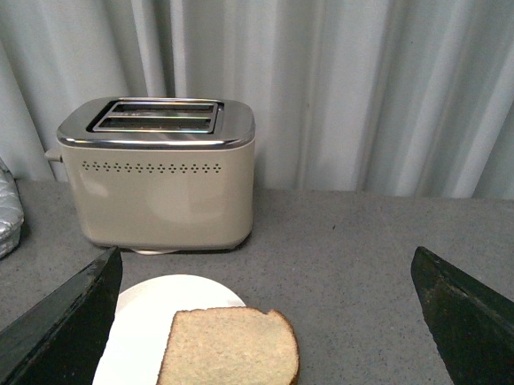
[request] If the camera were level and pointing due south, would the toaster be toward the west or east?
[reply] east
[request] Counting everything to the gripper's left as seen by the camera, is the toaster one of the things counted?
[reply] yes
